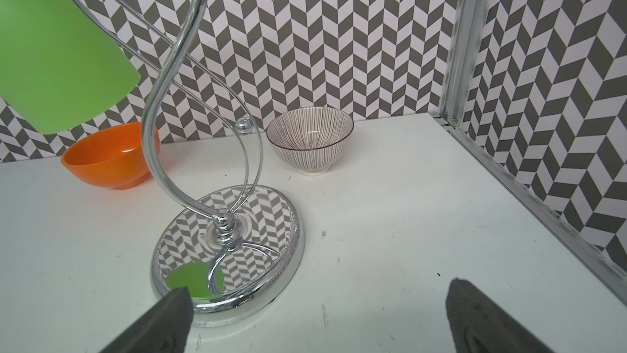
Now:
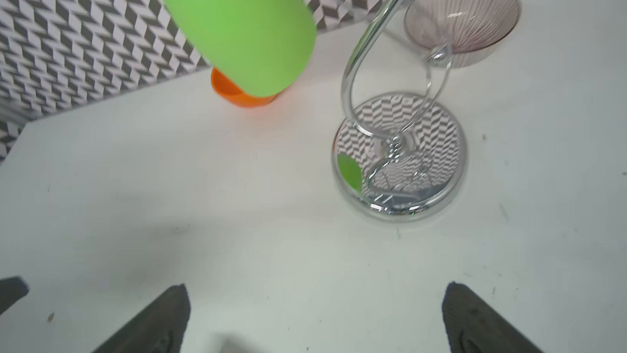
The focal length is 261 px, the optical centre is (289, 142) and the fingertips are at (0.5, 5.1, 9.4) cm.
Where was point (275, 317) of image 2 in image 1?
out of view
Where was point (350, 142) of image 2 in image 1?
[181, 236]
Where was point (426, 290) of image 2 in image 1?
out of view
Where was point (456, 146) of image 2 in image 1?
[291, 238]
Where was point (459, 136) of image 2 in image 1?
[298, 229]
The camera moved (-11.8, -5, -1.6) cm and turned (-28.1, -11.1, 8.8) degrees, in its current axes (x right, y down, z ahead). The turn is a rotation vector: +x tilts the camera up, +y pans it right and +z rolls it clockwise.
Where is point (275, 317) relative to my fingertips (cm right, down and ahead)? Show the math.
Same point in image 1: out of view, so can't triangulate
Estimated depth ≈ 25.5 cm
Right of the camera ≈ -1.4 cm
Down from the camera ≈ 16.0 cm
From the fingertips = (right, down, depth) - fingertips = (-1.4, 16.0, 25.5) - (0.5, 5.1, 9.4) = (-1.9, 10.9, 16.1) cm
Between the fingers? no
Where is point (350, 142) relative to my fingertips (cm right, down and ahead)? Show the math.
Same point in image 1: (181, 236)
Lens distortion: small
Corrected for the turn = (181, 236) rotated by (28.1, 11.1, -8.8) degrees = (246, 113)
Shift in x = 246 - 350 = -104 px
Pixels from centre = 246 - 289 = -43 px
Depth = (focal length × move right - pixels from centre × move ahead) / shift = (261 × (-11.8) - (-43) × (-1.6)) / (-104) = (-3079.8 - 68.8) / (-104) = -3148.6 / (-104) = 30.3 cm
Right of the camera = (x - centre x) × depth / focal length = (350 - 289) × 30.3 / 261 = 7.1 cm
Down from the camera = (y - centre y) × depth / focal length = (142 - 142) × 30.3 / 261 = 0.0 cm
From the fingertips = (right, down, depth) - fingertips = (7.1, 0.0, 30.3) - (0.5, 5.1, 9.4) = (6.6, -5.1, 20.9) cm
Between the fingers? no
